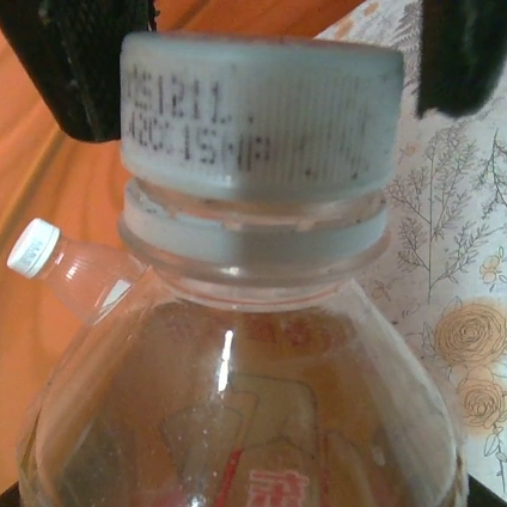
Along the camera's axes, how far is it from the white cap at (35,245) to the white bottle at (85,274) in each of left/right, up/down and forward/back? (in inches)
1.0 inches to the right, 0.7 inches down, 0.8 inches forward
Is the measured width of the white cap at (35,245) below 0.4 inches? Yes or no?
no
